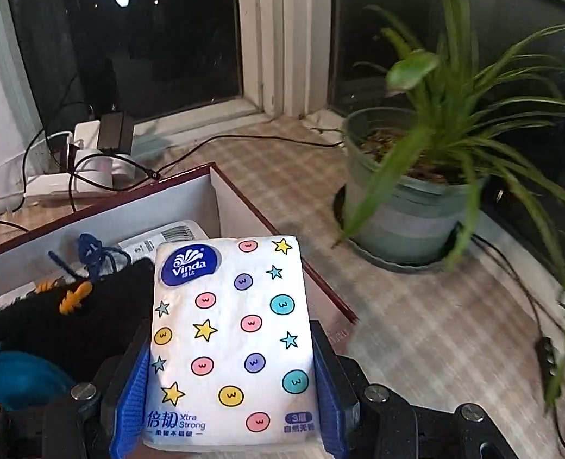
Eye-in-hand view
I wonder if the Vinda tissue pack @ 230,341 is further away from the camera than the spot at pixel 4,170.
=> No.
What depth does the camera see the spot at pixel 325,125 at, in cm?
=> About 54.7 cm.
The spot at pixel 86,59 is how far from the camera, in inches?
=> About 15.2 in.
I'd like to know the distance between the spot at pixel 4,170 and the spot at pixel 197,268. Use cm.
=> About 43.9 cm.
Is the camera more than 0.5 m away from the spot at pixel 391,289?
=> No.
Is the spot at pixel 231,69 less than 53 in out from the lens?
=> Yes.
